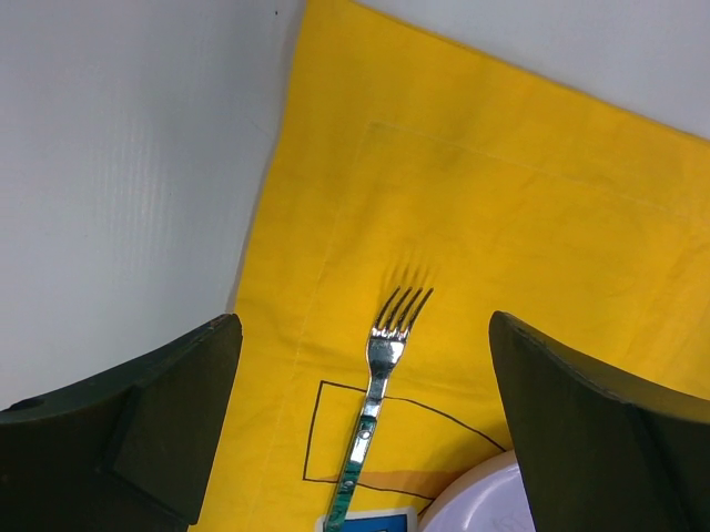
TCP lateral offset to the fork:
Right 1.6cm
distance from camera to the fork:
26.4cm
